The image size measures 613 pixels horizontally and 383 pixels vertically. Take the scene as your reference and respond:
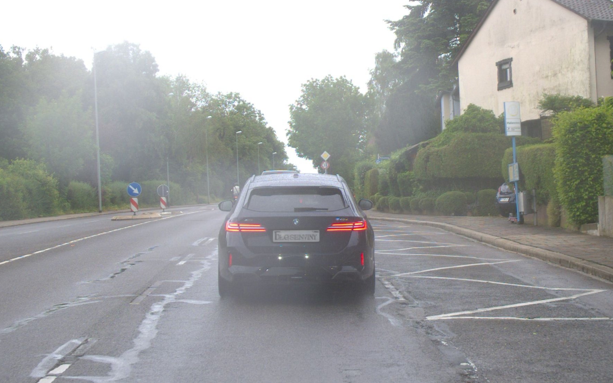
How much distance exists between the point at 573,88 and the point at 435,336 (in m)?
36.1

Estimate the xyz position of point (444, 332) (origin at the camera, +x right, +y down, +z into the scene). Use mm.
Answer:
(1284, 1305, 11113)

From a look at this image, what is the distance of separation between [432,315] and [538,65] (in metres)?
36.6

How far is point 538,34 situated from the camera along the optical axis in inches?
1881

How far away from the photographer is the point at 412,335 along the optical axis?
10.9 meters

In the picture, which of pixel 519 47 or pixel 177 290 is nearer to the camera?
pixel 177 290

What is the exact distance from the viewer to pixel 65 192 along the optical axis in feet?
218

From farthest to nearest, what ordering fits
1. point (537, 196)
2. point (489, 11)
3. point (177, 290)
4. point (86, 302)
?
point (489, 11), point (537, 196), point (177, 290), point (86, 302)

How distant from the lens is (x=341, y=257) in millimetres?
13186

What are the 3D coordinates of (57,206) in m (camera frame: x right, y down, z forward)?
(-13.78, 0.85, 65.95)

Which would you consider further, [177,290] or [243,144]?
[177,290]

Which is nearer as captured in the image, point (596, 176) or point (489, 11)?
point (596, 176)

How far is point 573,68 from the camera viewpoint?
45.4m

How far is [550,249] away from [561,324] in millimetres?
10647

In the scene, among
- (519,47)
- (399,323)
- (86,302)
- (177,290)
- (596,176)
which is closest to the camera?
(399,323)

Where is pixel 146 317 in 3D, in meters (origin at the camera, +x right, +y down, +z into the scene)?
(-1.74, 1.36, 12.92)

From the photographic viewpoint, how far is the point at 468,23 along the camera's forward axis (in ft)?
204

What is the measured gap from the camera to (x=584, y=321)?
39.3 feet

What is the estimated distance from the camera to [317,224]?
1319 centimetres

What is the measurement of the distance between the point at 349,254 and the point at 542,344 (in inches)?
136

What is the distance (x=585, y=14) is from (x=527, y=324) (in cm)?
3516

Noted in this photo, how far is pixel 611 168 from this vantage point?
86.5 feet

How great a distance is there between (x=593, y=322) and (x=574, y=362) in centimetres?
280
